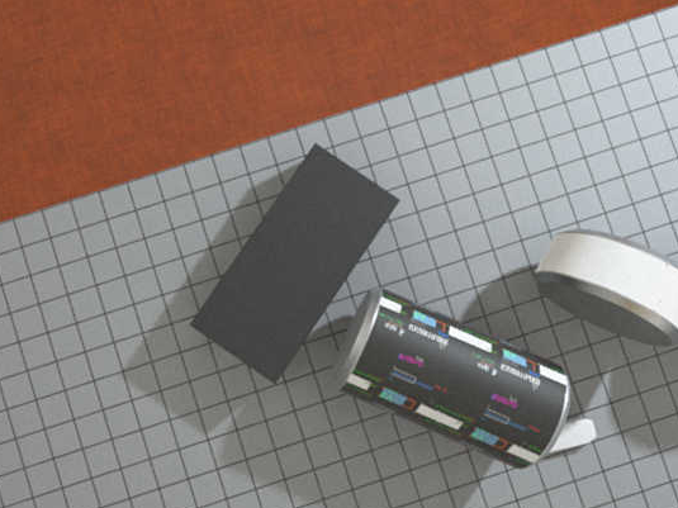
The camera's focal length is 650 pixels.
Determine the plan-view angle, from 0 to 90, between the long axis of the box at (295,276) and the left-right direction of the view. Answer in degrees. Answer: About 56°
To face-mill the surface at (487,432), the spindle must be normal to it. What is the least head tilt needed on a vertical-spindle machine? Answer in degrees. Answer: About 37°
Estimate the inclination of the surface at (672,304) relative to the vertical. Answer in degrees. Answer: About 73°
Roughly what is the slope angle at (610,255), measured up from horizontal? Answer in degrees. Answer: About 36°
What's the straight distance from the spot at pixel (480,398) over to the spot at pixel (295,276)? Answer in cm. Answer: About 12.3 centimetres
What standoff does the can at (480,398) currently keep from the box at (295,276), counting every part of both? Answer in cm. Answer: About 1.5 centimetres
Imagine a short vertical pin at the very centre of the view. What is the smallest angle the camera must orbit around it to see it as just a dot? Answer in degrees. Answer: About 7°
